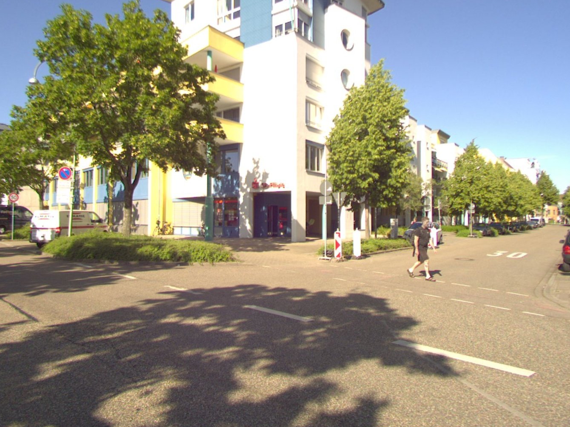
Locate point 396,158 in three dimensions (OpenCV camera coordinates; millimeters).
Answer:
(5700, -2772, 22379)

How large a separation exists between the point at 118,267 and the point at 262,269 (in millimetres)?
4730

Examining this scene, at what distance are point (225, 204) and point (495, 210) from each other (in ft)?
125

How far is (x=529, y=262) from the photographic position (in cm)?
1851

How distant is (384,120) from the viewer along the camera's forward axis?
869 inches

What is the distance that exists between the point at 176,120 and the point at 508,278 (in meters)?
11.3

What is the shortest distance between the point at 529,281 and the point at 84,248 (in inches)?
569

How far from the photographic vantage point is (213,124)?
1793cm

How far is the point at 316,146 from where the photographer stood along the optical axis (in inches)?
1104

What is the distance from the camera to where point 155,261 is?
568 inches

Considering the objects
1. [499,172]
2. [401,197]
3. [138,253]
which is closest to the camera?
[138,253]

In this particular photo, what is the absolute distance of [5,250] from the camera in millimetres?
20390

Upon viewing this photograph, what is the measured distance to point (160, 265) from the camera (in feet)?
46.7

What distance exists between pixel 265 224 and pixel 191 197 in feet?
18.7

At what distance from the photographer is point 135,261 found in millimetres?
14429

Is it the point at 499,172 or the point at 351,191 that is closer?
the point at 351,191

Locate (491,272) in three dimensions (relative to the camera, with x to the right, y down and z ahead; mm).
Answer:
(6550, 1833, 14285)

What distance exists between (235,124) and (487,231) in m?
33.2

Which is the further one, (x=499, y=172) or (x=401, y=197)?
(x=499, y=172)

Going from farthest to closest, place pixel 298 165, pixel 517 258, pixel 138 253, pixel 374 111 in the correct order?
pixel 298 165, pixel 374 111, pixel 517 258, pixel 138 253

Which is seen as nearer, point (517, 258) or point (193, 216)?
point (517, 258)

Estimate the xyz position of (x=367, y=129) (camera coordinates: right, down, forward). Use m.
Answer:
(4.39, -4.36, 23.04)

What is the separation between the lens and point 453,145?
66252 mm
